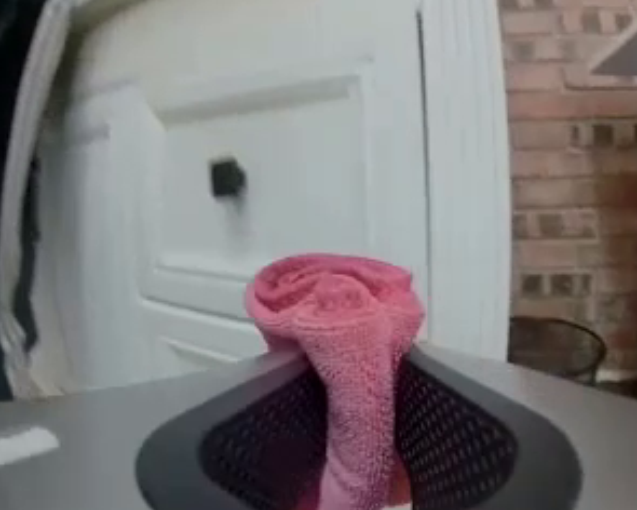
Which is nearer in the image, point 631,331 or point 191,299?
point 191,299

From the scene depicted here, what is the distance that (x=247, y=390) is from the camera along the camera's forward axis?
8.7cm

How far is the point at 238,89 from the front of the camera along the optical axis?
24.8 cm

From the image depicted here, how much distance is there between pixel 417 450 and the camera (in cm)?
9.5

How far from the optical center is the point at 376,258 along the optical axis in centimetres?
22.9

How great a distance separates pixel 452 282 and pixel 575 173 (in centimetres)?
54.5

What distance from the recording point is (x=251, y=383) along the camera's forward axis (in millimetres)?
91

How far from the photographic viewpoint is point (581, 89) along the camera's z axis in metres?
0.47

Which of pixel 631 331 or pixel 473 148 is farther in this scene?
pixel 631 331

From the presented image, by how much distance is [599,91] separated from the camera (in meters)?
0.45

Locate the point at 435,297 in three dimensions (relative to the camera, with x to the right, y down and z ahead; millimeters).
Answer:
(79, 31, 216)

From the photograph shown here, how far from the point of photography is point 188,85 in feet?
0.89

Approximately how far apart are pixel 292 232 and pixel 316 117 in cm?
9.0

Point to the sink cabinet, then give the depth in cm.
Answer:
(312,139), 23.2 cm

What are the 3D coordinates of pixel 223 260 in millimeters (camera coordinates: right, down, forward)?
(-85, 6, 294)

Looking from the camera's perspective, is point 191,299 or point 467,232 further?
point 191,299

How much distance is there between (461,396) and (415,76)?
192 mm

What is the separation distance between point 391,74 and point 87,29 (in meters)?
0.40

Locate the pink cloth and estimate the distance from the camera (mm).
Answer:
(335,357), 94 mm
